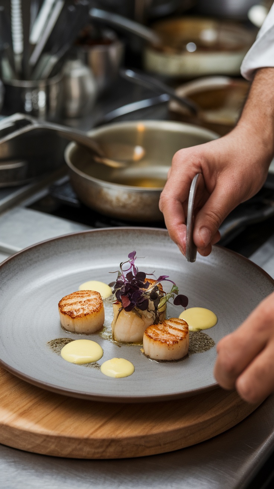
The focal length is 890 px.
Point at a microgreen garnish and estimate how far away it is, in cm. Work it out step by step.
Location: (142, 288)
Edge pixels: (113, 272), (185, 307)
Span in the image = √((185 - 113)² + (307 - 272)²) = 80 px
Physical span ≈ 7.9 cm
Depth = focal length · physical span / span in the image = 890 · 7.9 / 80 = 87.9 cm
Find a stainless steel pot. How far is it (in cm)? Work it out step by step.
Location: (137, 174)
Edge pixels: (79, 198), (200, 128)
Span in the image = √((200 - 79)² + (198 - 128)²) = 140 px
Physical span ≈ 18.4 cm
Depth = focal length · physical span / span in the image = 890 · 18.4 / 140 = 117.0 cm
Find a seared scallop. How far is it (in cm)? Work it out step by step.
Location: (134, 319)
Edge pixels: (114, 338), (162, 294)
Span in the image = √((162 - 114)² + (338 - 294)²) = 65 px
Physical span ≈ 6.3 cm
Depth = focal length · physical span / span in the image = 890 · 6.3 / 65 = 86.3 cm
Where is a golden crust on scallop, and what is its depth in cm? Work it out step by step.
Location: (168, 331)
Edge pixels: (144, 334), (188, 329)
Span in the image = √((188 - 144)² + (334 - 329)²) = 44 px
Physical span ≈ 4.2 cm
Depth = focal length · physical span / span in the image = 890 · 4.2 / 44 = 85.0 cm
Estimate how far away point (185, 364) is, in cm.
82.6
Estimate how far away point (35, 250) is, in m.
0.941
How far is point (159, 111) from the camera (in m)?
1.469
